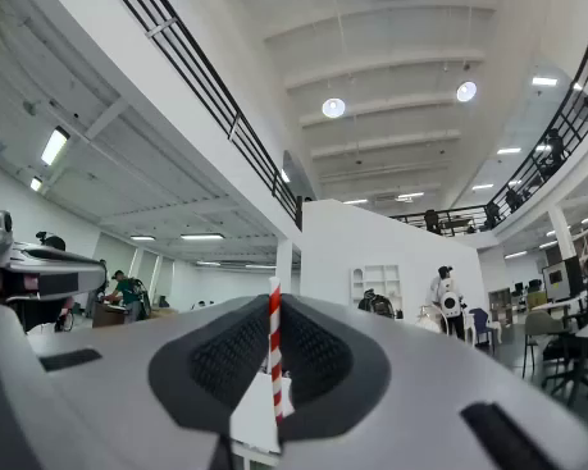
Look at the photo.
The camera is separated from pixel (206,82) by 1.89m.
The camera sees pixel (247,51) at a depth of 2.81m.
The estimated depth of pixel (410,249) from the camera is 4.03m.
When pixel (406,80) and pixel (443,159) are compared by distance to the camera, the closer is pixel (406,80).
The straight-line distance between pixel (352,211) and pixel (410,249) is 1.59m.
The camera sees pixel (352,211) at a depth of 4.72m.
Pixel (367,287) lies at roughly 4.00m from the camera.
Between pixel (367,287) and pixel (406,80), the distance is 5.55m.
